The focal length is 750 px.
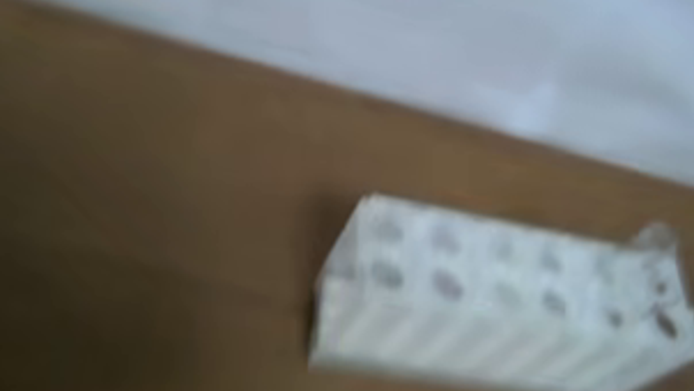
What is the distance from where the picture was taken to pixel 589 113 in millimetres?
527

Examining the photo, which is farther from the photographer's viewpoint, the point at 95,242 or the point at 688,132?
the point at 688,132

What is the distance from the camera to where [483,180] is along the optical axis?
52.1cm

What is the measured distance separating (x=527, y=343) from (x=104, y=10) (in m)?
0.348

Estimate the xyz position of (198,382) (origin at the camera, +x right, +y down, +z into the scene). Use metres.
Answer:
(-0.076, 0.096, 0.391)

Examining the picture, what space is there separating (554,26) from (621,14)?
0.040m

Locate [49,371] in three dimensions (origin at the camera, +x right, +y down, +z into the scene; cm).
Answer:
(-14.7, 8.6, 37.2)

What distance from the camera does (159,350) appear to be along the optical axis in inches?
15.49

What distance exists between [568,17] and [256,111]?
0.689 feet

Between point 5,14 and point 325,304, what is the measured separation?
0.290 metres

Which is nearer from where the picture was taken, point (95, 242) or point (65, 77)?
point (95, 242)

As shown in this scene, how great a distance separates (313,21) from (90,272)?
0.694ft

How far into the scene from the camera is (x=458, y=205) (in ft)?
1.650

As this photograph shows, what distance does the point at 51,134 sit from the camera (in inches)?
17.41

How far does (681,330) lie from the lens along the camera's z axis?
0.387 meters

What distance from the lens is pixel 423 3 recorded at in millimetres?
462

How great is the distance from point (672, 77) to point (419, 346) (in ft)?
0.836

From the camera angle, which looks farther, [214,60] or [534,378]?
[214,60]

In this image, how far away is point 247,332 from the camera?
413 mm

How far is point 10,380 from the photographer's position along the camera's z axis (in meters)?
0.364

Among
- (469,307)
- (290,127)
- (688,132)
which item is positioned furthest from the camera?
(688,132)

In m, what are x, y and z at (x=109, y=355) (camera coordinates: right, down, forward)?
(-0.121, 0.081, 0.384)

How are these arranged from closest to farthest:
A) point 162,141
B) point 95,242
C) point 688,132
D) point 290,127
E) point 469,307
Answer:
point 469,307
point 95,242
point 162,141
point 290,127
point 688,132
